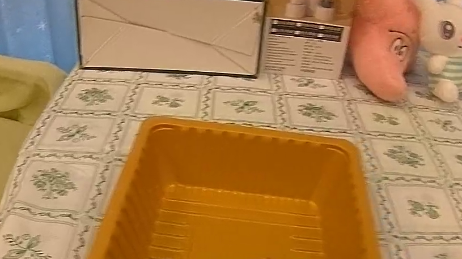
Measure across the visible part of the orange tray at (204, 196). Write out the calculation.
True span ≈ 21.9 cm
Edge pixels: (107, 210), (368, 203)
Span in the image = √((368 - 107)² + (210 - 203)²) = 261 px
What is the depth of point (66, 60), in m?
1.120
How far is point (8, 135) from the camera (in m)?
1.011
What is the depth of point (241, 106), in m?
0.567
